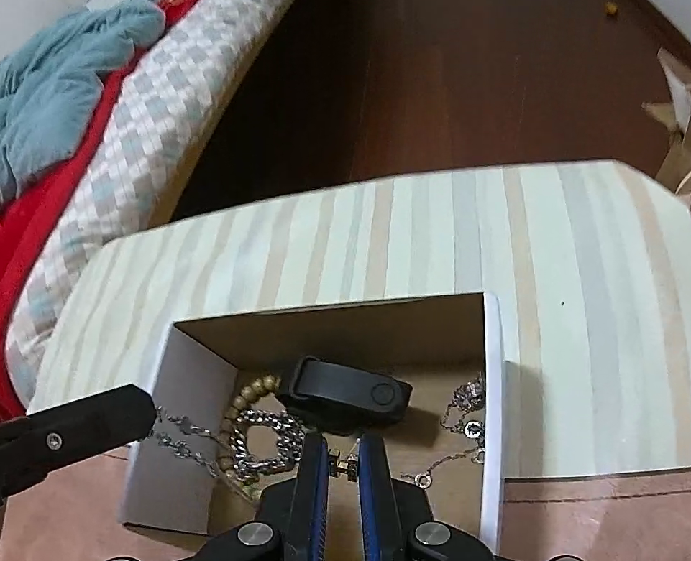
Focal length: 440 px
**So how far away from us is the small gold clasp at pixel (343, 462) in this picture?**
around 8.9 in

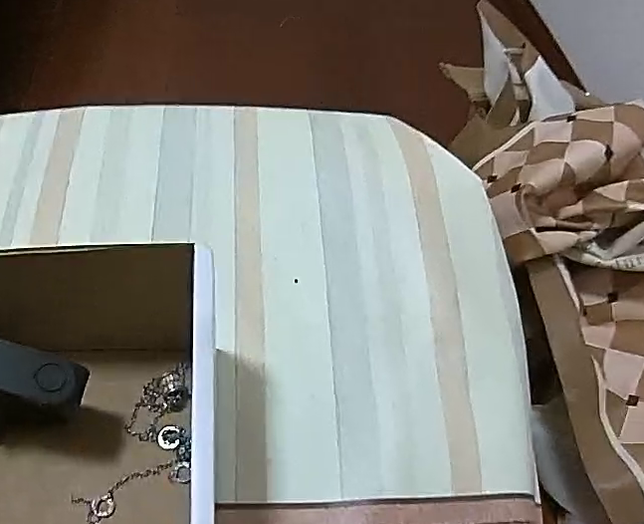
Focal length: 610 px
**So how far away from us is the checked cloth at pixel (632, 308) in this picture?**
around 24.5 in

